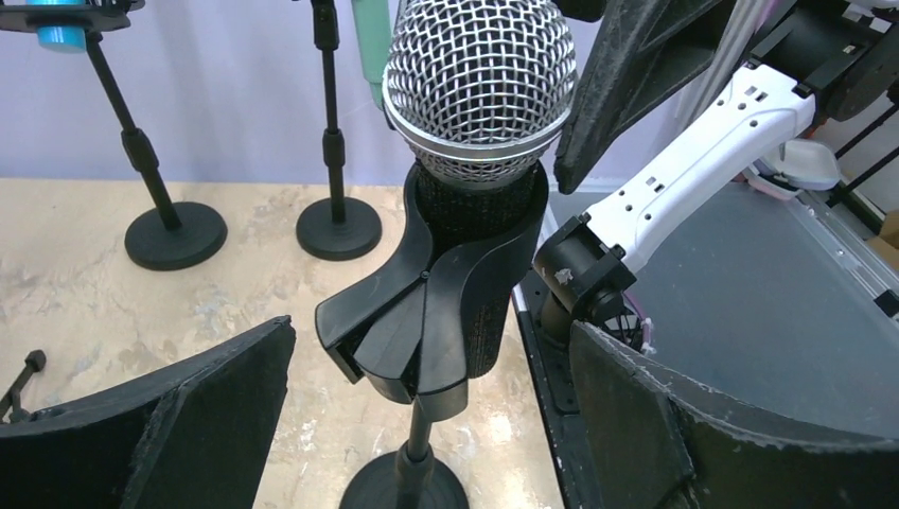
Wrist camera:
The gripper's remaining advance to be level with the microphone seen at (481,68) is 1.8 centimeters.
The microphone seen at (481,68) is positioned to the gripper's right.
